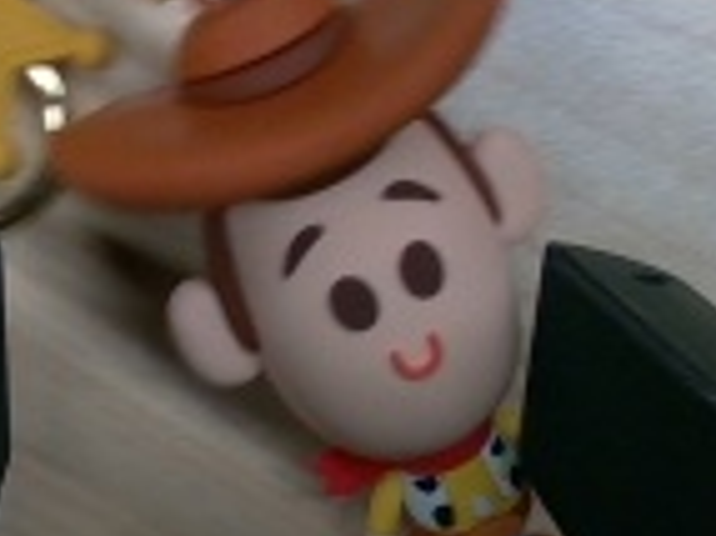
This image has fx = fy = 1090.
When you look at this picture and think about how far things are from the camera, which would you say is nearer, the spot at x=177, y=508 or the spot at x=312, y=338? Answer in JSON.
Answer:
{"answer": "spot at x=312, y=338"}
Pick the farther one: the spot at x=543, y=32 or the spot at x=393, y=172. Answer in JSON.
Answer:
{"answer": "spot at x=543, y=32"}
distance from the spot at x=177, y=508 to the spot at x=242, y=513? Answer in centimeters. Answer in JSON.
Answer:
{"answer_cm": 0.7}
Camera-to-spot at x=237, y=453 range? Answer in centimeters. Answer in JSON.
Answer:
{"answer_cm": 11.6}
